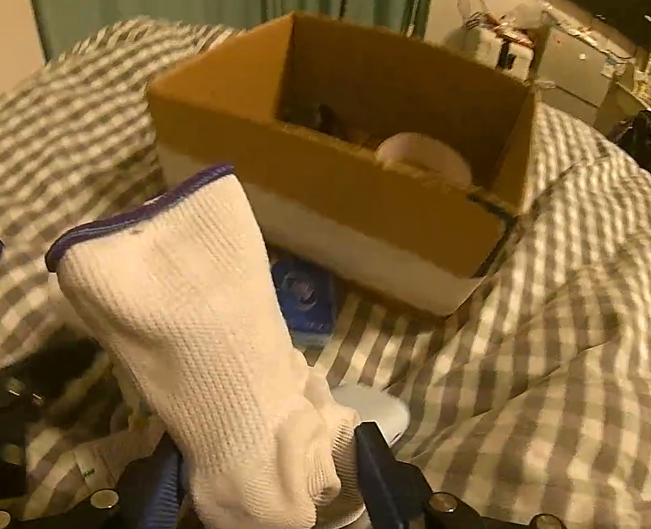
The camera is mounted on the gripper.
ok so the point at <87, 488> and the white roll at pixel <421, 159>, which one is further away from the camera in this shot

white roll at pixel <421, 159>

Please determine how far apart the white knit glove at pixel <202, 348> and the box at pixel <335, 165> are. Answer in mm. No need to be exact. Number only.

118

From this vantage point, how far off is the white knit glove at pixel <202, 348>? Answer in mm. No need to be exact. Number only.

82

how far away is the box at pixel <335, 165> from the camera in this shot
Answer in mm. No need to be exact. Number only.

173

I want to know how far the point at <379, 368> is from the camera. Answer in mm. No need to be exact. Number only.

221

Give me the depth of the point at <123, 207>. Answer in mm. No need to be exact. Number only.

248

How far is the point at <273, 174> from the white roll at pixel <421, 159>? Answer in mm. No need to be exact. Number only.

168

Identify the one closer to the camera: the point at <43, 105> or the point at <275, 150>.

point at <275, 150>

